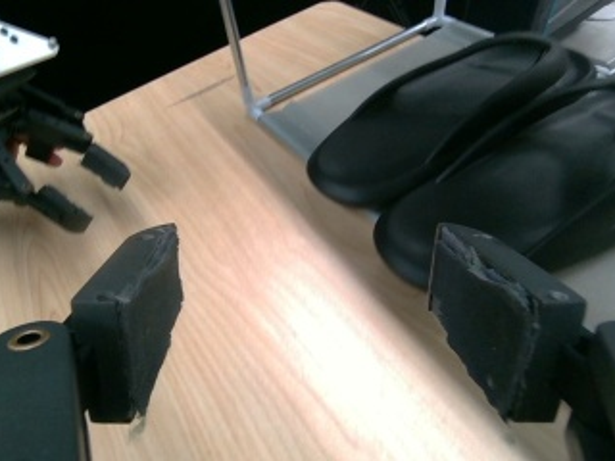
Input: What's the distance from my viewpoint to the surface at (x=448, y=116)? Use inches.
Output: I'd say 13 inches.
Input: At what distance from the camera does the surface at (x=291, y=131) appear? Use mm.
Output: About 400 millimetres from the camera.
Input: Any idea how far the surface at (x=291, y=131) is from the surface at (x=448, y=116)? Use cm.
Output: Roughly 14 centimetres.
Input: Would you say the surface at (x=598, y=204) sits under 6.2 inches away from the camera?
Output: no
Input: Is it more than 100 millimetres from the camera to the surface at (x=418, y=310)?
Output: yes
